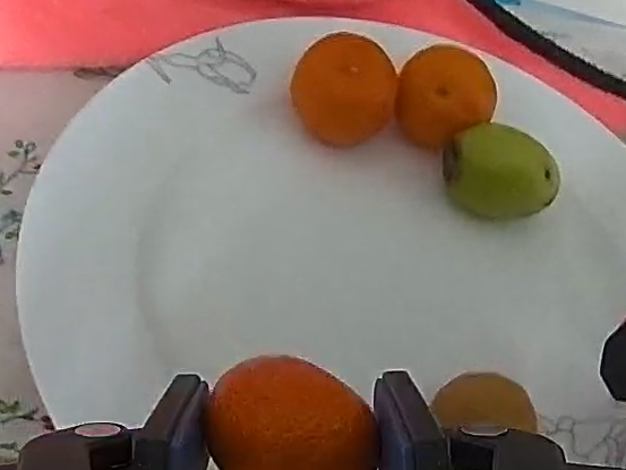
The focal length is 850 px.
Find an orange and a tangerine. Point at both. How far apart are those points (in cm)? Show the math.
Orange: at (293, 437), depth ~ 13.0 cm
Tangerine: at (444, 85), depth ~ 25.8 cm
Gap across the image ~ 8.5 cm
Depth gap = 25.8 - 13.0 = 12.8 cm
Total distance = sqrt(gap across the image**2 + depth gap**2) = sqrt(8.5**2 + 12.8**2) = 15.4 cm
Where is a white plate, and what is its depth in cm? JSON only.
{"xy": [193, 232], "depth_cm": 23.1}
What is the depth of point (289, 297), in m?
0.23
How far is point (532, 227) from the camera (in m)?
0.26
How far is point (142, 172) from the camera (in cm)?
23.5
